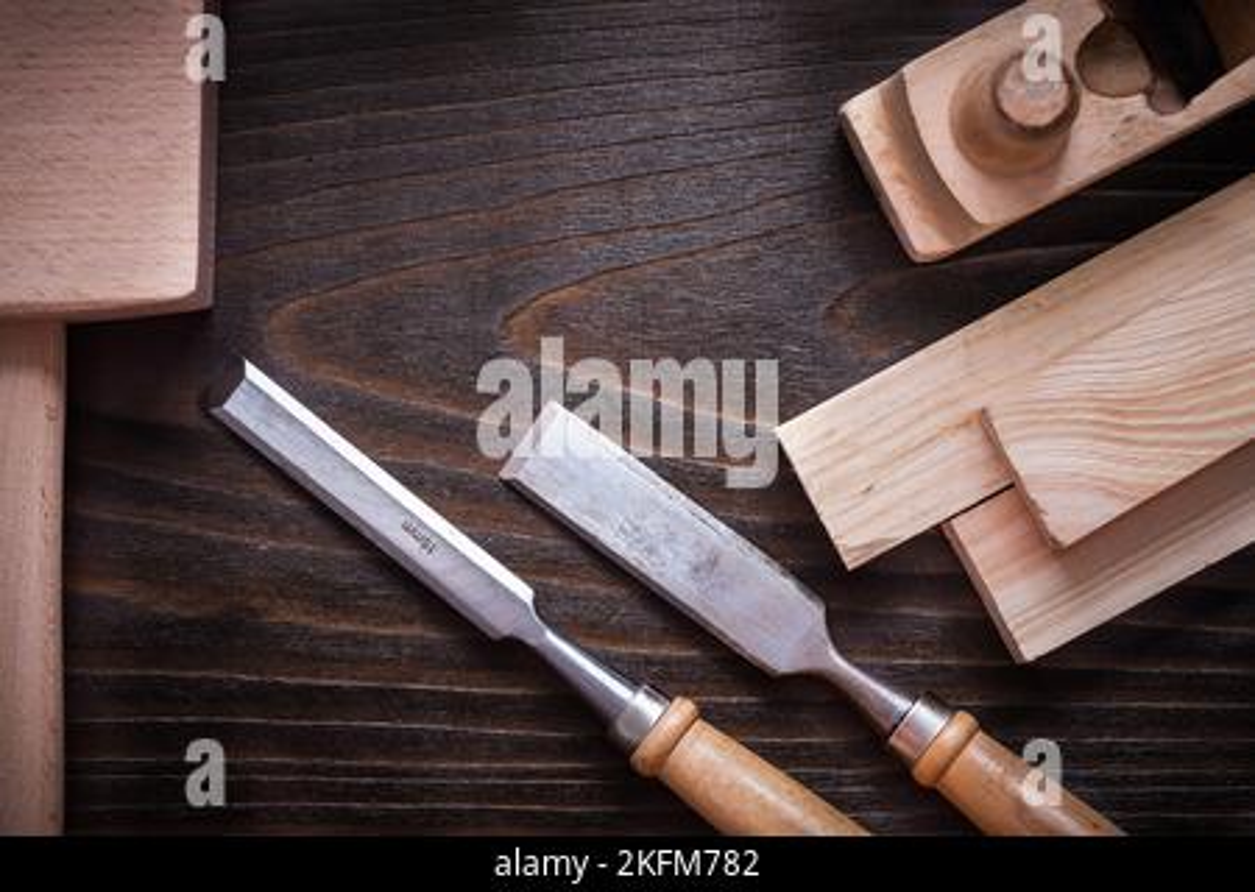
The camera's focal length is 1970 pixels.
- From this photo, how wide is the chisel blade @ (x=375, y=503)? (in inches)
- 0.7 inches.
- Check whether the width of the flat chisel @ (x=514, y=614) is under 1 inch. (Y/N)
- Y.
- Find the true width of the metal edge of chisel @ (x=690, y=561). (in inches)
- 1.0 inches.
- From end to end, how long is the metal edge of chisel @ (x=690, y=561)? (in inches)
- 5.5 inches.
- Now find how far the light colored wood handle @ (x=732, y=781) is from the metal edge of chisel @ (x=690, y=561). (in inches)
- 2.4 inches.
